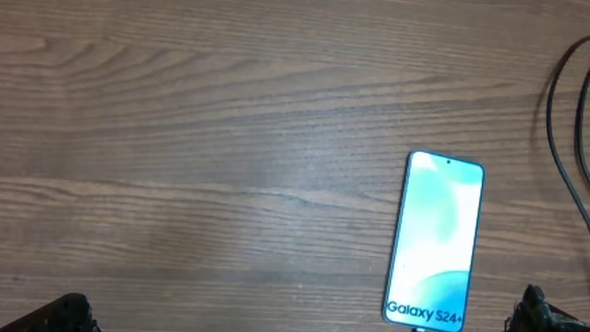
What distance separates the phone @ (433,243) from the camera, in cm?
39.8cm
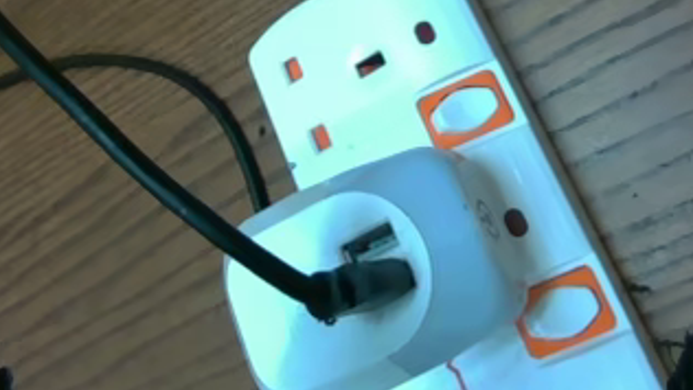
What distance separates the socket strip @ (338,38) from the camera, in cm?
19.7cm
